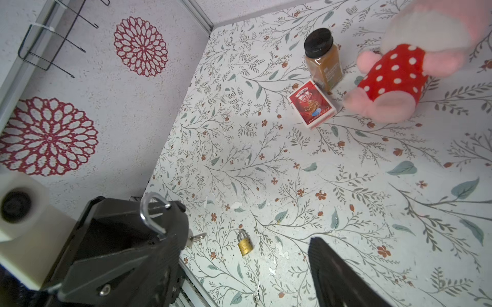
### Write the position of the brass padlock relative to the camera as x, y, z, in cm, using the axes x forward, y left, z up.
(34.6, -0.1, -18.2)

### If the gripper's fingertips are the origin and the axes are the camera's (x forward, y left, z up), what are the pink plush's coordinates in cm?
(12.5, -24.2, 18.9)

